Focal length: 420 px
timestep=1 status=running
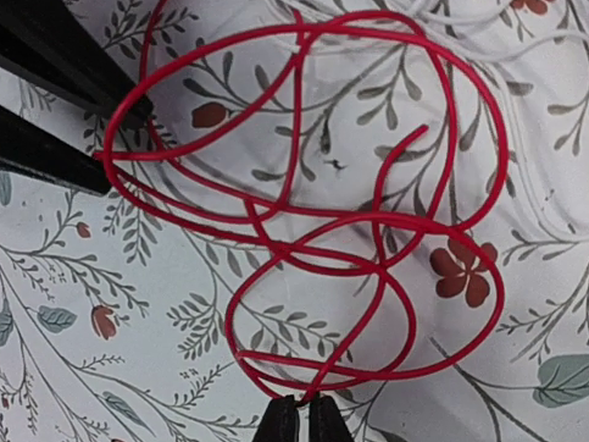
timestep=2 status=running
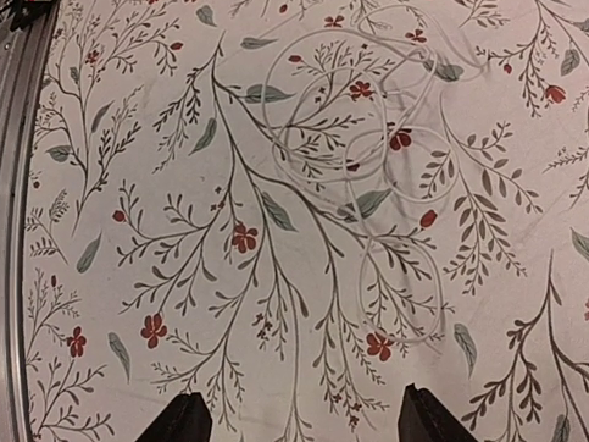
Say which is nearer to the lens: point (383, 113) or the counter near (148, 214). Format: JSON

{"value": "point (383, 113)"}

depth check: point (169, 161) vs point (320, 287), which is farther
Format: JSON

{"value": "point (169, 161)"}

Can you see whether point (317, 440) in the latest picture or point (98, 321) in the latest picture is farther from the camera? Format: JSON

{"value": "point (98, 321) in the latest picture"}

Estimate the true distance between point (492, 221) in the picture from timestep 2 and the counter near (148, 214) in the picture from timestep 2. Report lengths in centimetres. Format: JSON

{"value_cm": 19.2}

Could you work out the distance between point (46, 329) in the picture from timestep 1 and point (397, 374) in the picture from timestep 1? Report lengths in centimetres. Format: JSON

{"value_cm": 13.0}

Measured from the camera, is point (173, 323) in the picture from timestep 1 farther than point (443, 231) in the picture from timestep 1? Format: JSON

{"value": true}

